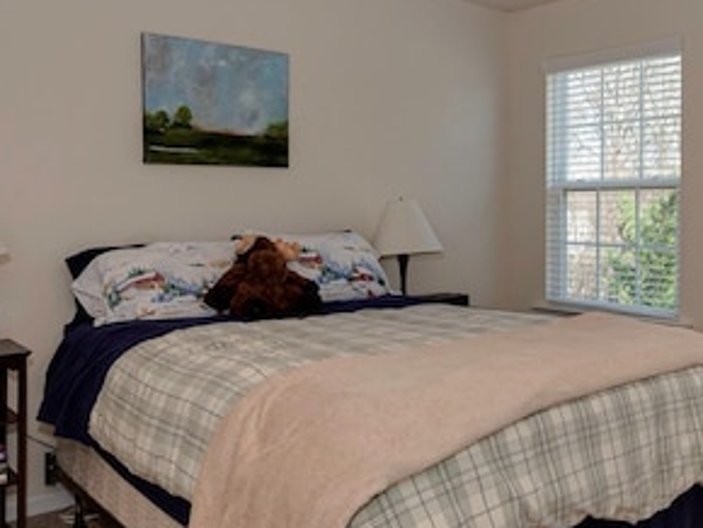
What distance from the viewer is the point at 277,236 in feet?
13.1

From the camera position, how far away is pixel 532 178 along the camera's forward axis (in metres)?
5.05

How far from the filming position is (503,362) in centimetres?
211

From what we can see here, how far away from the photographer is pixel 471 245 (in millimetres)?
5026

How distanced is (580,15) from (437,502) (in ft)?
12.5

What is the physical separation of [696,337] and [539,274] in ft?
8.20

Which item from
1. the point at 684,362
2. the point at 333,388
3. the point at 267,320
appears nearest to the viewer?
the point at 333,388

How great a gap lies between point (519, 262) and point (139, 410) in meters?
3.26

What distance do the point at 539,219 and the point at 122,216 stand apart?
2.65 metres

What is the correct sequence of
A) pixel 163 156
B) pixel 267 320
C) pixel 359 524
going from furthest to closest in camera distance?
pixel 163 156
pixel 267 320
pixel 359 524

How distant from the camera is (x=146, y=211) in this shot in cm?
373

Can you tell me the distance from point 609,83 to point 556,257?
46.0 inches

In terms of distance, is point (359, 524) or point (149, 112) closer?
point (359, 524)

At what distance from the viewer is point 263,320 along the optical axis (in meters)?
3.16

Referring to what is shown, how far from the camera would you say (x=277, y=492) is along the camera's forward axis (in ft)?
5.73

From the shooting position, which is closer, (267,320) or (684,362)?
(684,362)

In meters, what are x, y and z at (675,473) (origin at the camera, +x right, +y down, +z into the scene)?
(0.98, 0.63, 2.25)

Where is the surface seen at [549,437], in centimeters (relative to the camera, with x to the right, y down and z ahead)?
(52, 45, 198)

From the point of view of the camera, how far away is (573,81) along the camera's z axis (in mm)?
4766

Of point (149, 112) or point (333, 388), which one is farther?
point (149, 112)

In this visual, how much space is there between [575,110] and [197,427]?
11.5 ft

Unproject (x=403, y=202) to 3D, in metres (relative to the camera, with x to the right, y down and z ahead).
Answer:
(0.31, -0.36, 4.33)

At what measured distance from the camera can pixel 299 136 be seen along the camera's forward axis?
164 inches
